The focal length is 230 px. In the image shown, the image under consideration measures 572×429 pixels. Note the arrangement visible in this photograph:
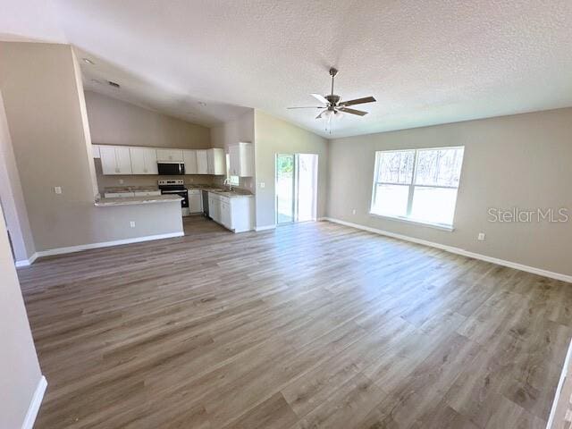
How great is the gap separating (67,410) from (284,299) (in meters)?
1.97

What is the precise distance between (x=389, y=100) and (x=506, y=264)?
3.41 meters

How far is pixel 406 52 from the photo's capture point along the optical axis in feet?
8.25

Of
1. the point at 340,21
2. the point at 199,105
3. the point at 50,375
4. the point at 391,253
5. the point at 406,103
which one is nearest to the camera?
the point at 50,375

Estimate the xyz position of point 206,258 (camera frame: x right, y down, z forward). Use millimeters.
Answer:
(-1420, 785, 4102)

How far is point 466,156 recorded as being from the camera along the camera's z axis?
422 cm

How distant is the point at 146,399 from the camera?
5.35ft

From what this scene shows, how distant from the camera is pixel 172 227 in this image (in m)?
5.34

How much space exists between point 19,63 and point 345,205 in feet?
22.7

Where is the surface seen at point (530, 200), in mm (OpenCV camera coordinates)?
(3861, -219, 3650)

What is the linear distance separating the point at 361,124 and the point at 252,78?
8.51 ft

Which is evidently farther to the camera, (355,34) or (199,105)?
(199,105)

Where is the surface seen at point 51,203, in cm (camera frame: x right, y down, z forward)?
(-415, -20, 409)

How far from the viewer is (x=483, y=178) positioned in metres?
4.08

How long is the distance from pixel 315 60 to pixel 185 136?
6034 mm

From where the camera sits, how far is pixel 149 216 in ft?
16.6

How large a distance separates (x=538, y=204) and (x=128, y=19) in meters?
6.25

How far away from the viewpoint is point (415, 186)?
5.09 m

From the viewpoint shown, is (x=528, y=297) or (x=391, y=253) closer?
(x=528, y=297)

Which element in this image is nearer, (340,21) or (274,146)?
(340,21)

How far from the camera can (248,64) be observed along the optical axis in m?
3.35

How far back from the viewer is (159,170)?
6977mm

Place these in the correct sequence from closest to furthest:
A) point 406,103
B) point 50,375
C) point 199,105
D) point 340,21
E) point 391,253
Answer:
point 50,375 → point 340,21 → point 406,103 → point 391,253 → point 199,105
